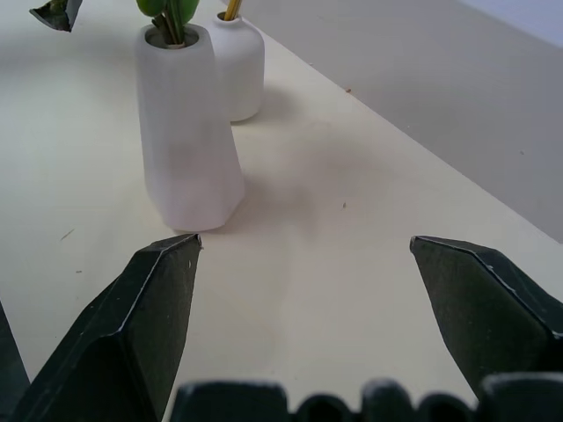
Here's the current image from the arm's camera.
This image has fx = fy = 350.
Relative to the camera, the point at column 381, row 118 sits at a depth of 421 mm.
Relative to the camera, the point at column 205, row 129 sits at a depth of 225 mm.
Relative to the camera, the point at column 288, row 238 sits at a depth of 294 mm.
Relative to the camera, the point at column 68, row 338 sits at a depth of 58 mm.
